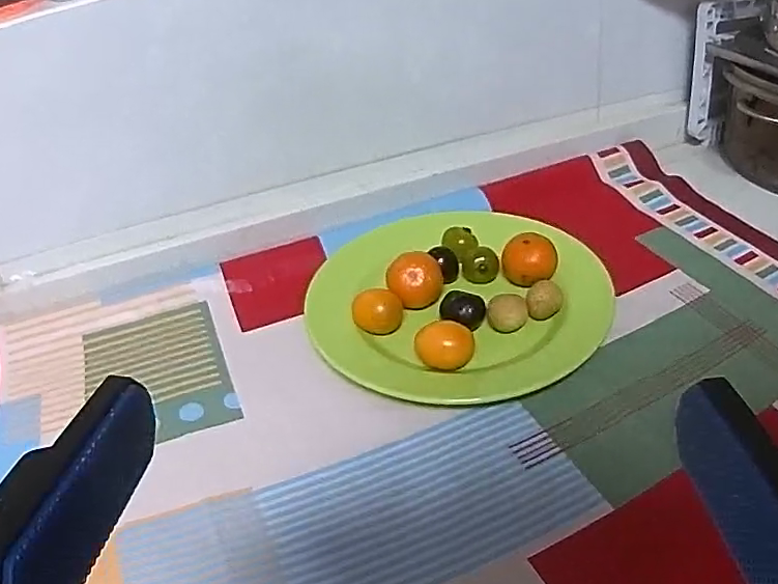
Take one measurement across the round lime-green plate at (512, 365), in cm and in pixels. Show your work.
Physical size ≈ 21.6 cm
Edge pixels: (304, 318), (615, 300)
Apparent size = √((615 - 304)² + (318 - 300)²) = 312 px
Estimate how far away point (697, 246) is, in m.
0.50
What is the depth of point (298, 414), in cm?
37.7
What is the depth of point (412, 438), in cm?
35.5
